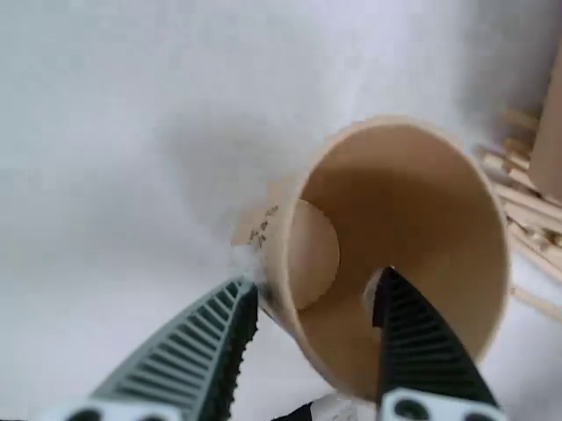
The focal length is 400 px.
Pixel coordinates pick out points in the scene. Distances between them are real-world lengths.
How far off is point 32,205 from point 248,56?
126 millimetres

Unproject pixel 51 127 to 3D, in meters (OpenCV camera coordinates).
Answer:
(-0.098, -0.035, 0.177)

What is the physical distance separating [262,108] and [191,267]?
100 mm

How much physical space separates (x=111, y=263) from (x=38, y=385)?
0.348 feet

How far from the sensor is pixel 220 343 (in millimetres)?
100

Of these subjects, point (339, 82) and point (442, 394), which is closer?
point (442, 394)

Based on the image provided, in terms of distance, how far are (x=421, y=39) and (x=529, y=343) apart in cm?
21.1

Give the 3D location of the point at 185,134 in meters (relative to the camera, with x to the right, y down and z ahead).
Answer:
(-0.040, -0.034, 0.184)

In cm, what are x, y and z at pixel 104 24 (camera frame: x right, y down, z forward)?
(-6.5, -7.0, 15.5)

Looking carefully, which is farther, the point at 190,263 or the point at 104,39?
the point at 190,263

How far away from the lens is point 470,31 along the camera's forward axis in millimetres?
169

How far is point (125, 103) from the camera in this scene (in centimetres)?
17.3

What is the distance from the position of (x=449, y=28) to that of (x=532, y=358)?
0.226m

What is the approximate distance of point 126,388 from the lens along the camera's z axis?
86 millimetres

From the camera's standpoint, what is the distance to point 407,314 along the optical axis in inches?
4.22

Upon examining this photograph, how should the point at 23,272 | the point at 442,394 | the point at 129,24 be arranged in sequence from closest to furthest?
the point at 442,394, the point at 129,24, the point at 23,272

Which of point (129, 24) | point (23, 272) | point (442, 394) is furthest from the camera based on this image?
point (23, 272)

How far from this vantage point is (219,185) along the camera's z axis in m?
0.200

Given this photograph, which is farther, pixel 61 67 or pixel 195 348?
pixel 61 67

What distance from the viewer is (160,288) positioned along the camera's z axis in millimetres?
226

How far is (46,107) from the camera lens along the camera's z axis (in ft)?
0.563

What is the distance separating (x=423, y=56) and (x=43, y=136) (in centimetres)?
17.1

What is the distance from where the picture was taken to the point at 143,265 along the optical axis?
21.8 centimetres
